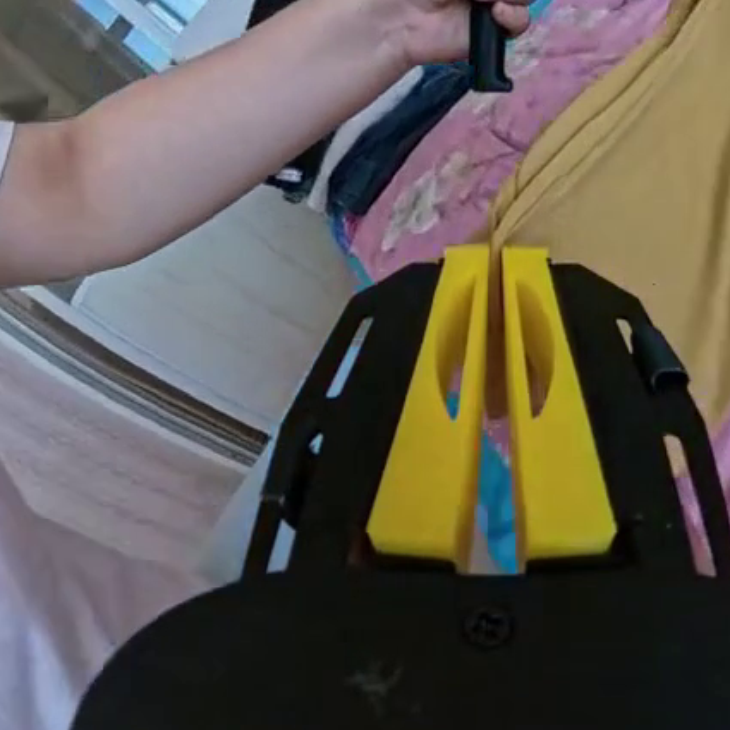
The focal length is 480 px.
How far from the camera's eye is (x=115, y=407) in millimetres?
1460

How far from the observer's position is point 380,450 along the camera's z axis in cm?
7.7

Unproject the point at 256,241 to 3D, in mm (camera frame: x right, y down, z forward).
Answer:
(-313, -332, 1333)

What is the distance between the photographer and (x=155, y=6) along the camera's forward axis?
3.114 feet

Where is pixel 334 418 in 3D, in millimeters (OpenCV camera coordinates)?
(-5, 9, 82)

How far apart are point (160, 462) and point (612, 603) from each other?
1.57 meters

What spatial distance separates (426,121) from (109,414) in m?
1.28

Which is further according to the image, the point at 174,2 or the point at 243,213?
the point at 243,213

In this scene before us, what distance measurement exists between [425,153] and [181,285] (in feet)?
3.17

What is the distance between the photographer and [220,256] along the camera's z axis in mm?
1344

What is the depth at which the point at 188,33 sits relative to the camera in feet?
3.07

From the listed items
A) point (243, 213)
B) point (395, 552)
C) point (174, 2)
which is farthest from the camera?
point (243, 213)

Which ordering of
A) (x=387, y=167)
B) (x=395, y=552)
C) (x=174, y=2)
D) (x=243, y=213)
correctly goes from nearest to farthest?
1. (x=395, y=552)
2. (x=387, y=167)
3. (x=174, y=2)
4. (x=243, y=213)

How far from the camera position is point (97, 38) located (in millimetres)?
1020

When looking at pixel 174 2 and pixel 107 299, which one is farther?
pixel 107 299

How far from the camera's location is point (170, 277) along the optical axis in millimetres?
1352

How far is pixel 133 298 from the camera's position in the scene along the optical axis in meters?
1.36

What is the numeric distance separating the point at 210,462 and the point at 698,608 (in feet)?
5.50

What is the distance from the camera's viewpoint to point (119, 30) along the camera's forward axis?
3.250 feet

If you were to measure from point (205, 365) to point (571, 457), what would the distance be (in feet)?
4.97

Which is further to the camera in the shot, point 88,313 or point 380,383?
point 88,313

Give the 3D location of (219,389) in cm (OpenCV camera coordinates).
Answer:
(-45.9, 8.5, 153.2)

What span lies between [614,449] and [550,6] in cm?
77.9
